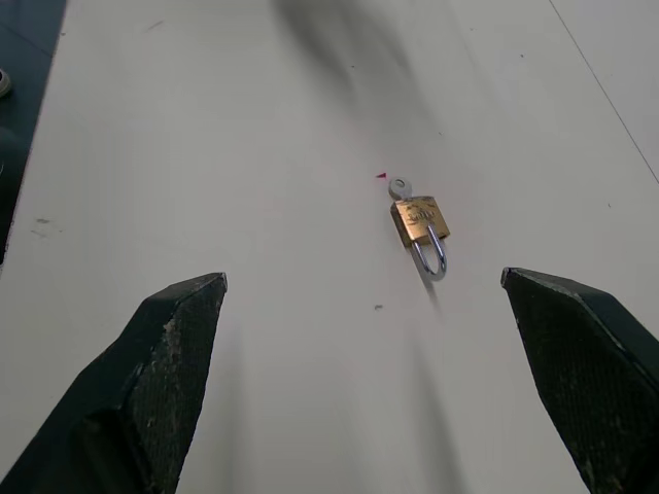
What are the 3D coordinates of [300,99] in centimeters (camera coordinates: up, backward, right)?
(8.7, -24.0, -1.5)

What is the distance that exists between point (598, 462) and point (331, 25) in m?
0.29

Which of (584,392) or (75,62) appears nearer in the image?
(584,392)

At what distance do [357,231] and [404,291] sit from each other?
0.04 meters

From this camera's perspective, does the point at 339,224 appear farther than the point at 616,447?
Yes

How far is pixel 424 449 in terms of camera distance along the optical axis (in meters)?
0.17

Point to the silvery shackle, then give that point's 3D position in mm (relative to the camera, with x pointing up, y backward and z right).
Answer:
(432,256), at (-6, -206, 55)

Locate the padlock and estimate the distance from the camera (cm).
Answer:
(419,221), 20.3 cm

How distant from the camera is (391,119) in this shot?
9.84 inches

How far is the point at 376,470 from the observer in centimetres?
15.7

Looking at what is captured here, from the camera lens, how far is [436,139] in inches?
9.85

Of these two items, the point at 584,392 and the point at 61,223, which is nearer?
the point at 584,392

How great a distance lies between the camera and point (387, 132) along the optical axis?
0.799 feet

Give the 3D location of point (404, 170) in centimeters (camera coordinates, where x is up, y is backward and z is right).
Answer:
(4.3, -23.3, 4.5)

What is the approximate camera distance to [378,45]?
281mm

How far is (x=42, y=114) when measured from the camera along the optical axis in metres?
0.20

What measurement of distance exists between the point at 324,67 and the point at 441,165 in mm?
97

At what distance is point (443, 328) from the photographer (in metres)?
0.19
